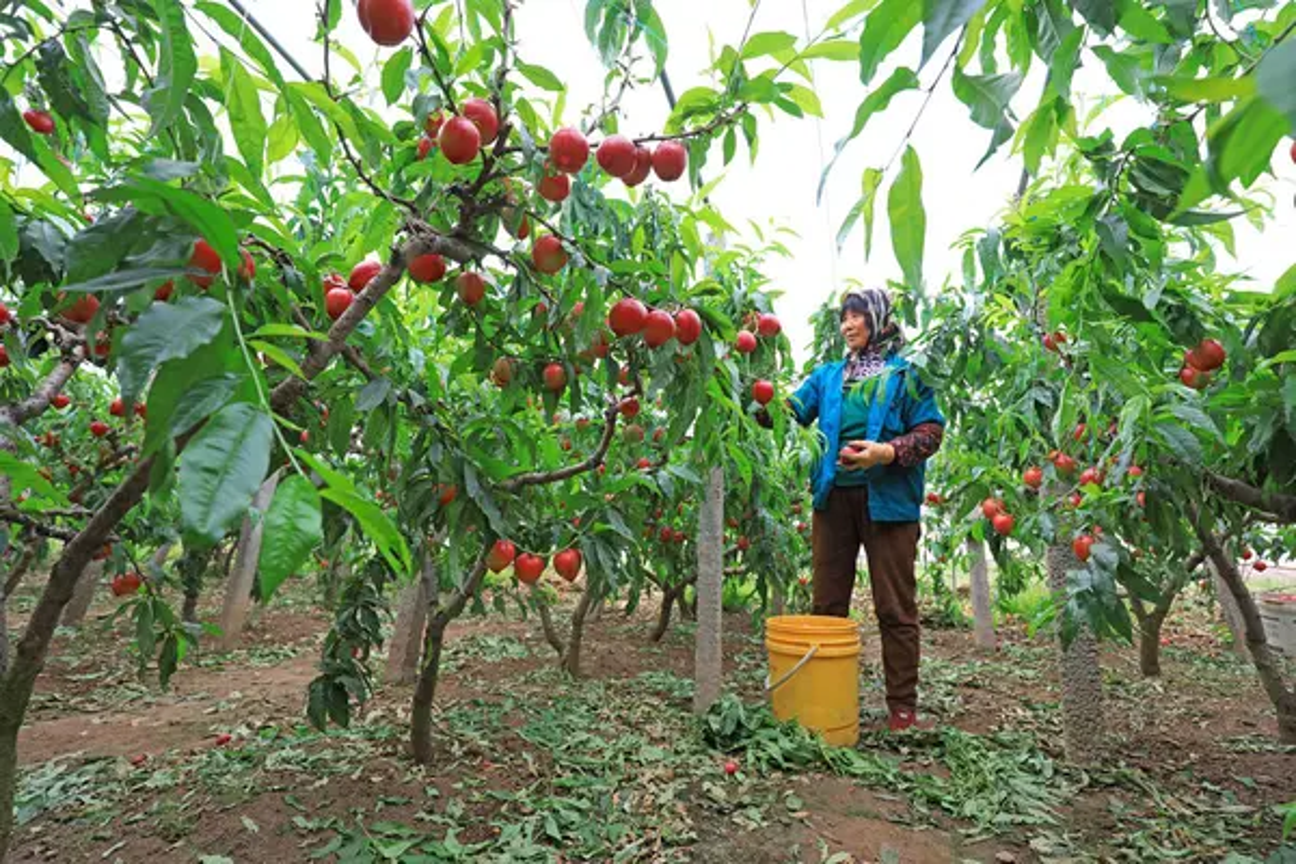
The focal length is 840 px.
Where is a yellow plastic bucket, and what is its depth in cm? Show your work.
Location: (815, 675)
Endpoints: (795, 616), (841, 746)
Apparent span = sqrt((841 - 795)**2 + (746 - 616)**2) = 138 px
Actual span ~ 44.0 cm
Depth = focal length * actual span / apparent span = 840 * 44.0 / 138 = 267.8 cm
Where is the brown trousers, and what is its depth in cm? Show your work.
Location: (882, 579)
Endpoints: (837, 487), (916, 705)
Apparent span = sqrt((916 - 837)**2 + (705 - 487)**2) = 232 px
Actual span ~ 78.0 cm
Depth = focal length * actual span / apparent span = 840 * 78.0 / 232 = 282.4 cm
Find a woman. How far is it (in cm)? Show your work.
Location: (871, 482)
Endpoints: (858, 292), (893, 729)
Apparent span = sqrt((893 - 858)**2 + (729 - 292)**2) = 438 px
Actual span ~ 150.1 cm
Depth = focal length * actual span / apparent span = 840 * 150.1 / 438 = 287.9 cm
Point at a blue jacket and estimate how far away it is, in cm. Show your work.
Location: (882, 428)
Endpoints: (843, 361), (903, 521)
Apparent span = sqrt((903 - 843)**2 + (521 - 361)**2) = 171 px
Actual span ~ 58.3 cm
Depth = focal length * actual span / apparent span = 840 * 58.3 / 171 = 286.4 cm
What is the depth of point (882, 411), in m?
2.86
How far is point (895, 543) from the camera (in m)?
2.81
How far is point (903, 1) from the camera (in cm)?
92.5
